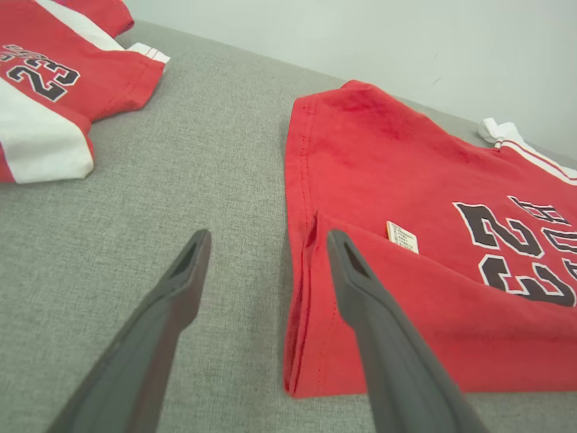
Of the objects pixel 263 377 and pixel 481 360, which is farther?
pixel 481 360

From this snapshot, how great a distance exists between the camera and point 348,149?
22.7 cm

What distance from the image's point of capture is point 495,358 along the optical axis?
163mm

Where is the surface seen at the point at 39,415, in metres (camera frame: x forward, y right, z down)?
(0.099, -0.091, 0.073)

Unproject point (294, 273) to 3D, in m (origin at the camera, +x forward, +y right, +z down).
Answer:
(0.147, 0.003, 0.028)

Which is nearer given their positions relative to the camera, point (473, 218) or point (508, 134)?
point (473, 218)

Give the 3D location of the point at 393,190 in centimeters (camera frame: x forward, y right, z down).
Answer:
(22.2, 7.6, -2.0)

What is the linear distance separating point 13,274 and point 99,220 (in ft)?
0.138

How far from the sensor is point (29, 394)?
10.1 centimetres

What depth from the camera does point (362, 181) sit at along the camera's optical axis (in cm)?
21.6

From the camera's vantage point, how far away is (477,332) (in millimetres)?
162

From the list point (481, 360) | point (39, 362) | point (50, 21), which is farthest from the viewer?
point (50, 21)

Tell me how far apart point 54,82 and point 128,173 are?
78mm

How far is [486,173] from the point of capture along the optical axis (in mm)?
290

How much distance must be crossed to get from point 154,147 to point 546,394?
0.273 meters

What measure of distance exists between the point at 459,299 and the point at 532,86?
62.2 centimetres

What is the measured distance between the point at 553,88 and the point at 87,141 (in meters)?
0.772

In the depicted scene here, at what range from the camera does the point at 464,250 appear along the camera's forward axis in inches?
8.23

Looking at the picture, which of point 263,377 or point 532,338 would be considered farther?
point 532,338

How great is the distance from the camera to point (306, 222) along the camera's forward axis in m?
0.172

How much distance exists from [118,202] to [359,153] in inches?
6.75

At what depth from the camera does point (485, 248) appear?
217 millimetres

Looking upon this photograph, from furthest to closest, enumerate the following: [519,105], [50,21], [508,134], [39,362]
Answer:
[519,105]
[508,134]
[50,21]
[39,362]
